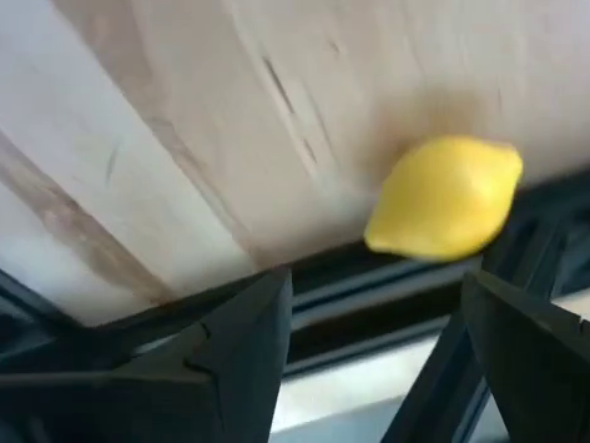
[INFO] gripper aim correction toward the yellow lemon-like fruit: 2.4 centimeters right / 0.5 centimeters up.
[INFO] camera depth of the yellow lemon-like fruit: 15.1 centimeters.
